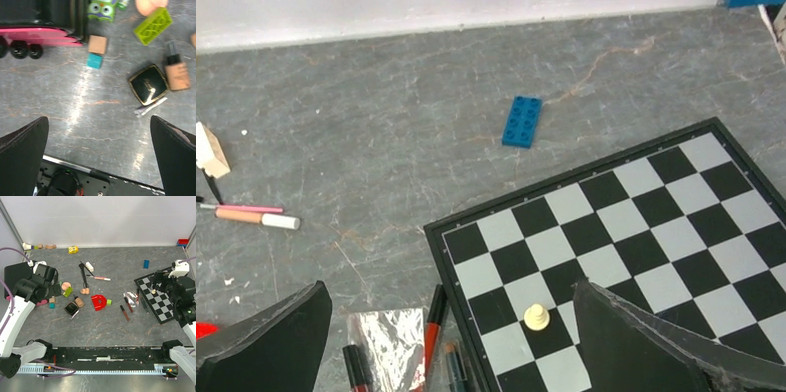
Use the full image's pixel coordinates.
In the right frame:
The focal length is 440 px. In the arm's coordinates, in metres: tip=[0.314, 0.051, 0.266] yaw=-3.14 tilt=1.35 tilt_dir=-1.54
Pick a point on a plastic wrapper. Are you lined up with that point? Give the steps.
Plastic wrapper: pixel (393, 356)
Going straight down, the gripper lands at: (496, 388)
Gap right in the picture ≈ -0.089 m
Gap up in the picture ≈ 0.029 m
Picture right, in the arm's axes = (cos(yaw), sin(yaw)) = (cos(-3.14), sin(-3.14)) = (-1.000, -0.002)
Picture up, in the arm's axes = (-sin(yaw), cos(yaw)) = (0.002, -1.000)
Move = gap right × picture right + gap up × picture up = -0.089 × (-1.000, -0.002) + 0.029 × (0.002, -1.000) = (0.089, -0.029) m
Goal = tip + move = (0.314, 0.051) + (0.089, -0.029) = (0.403, 0.022) m
Distance to move = √(0.089² + (-0.029)²) = 0.094 m
Lined up (within 0.02 m)? 0.094 ≥ 0.02, so no
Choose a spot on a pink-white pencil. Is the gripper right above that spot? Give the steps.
Pink-white pencil: pixel (249, 213)
Going straight down, the gripper lands at: (496, 388)
Gap right in the picture ≈ -0.267 m
Gap up in the picture ≈ 0.192 m
Picture right, in the arm's axes = (cos(yaw), sin(yaw)) = (cos(-3.14), sin(-3.14)) = (-1.000, -0.002)
Picture up, in the arm's axes = (-sin(yaw), cos(yaw)) = (0.002, -1.000)
Move = gap right × picture right + gap up × picture up = -0.267 × (-1.000, -0.002) + 0.192 × (0.002, -1.000) = (0.267, -0.191) m
Goal = tip + move = (0.314, 0.051) + (0.267, -0.191) = (0.581, -0.140) m
Distance to move = √(0.267² + (-0.191)²) = 0.328 m
Lined up (within 0.02 m)? 0.328 ≥ 0.02, so no
